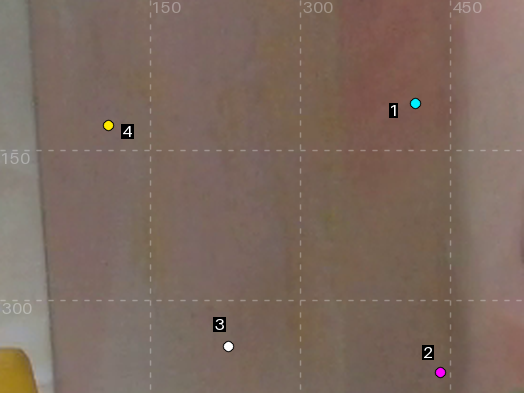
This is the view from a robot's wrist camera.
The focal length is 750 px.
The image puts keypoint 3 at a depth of 9.9 cm.
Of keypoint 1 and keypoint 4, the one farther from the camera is keypoint 4.
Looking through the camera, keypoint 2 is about 7.6 cm away.
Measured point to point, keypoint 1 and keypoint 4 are 5.5 cm apart.
